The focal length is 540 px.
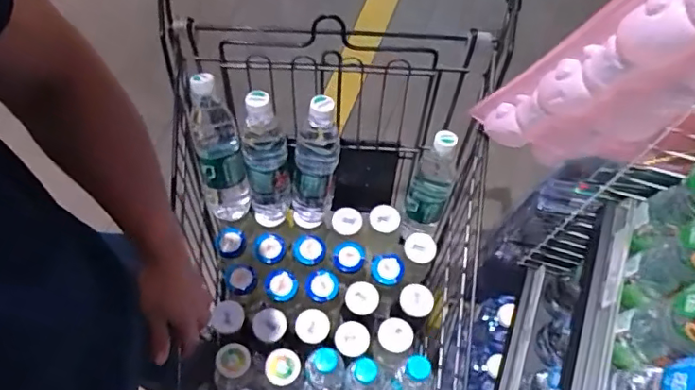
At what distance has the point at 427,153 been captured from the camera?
0.817 metres

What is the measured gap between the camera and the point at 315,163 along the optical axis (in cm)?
79.6

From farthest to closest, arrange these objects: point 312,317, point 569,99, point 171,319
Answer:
point 312,317 → point 171,319 → point 569,99

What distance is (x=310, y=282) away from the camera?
2.619 ft

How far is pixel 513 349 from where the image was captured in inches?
33.57

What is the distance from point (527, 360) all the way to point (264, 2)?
111.9 cm

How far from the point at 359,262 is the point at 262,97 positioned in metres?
0.294

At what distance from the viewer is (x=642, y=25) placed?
44.5cm

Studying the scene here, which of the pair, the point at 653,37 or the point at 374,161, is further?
the point at 374,161

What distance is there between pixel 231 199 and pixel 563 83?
19.03 inches

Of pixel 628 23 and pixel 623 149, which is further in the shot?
pixel 623 149

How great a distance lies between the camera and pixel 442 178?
831 mm

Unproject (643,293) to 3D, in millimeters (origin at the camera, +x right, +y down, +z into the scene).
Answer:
(307, 102, 573)

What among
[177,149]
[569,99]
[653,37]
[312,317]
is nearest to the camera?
[653,37]

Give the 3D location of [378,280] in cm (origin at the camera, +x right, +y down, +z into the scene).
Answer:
(4.7, 13.0, 81.8)

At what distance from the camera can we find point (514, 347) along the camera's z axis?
85.2cm

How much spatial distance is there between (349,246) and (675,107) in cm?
46.2

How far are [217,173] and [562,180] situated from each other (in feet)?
1.523

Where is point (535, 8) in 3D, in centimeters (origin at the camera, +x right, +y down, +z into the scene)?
(65.4, -65.2, 191.7)

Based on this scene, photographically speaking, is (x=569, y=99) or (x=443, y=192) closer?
(x=569, y=99)

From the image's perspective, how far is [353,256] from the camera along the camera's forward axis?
0.831 m

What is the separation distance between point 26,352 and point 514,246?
27.09 inches

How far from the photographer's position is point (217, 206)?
81.0 centimetres
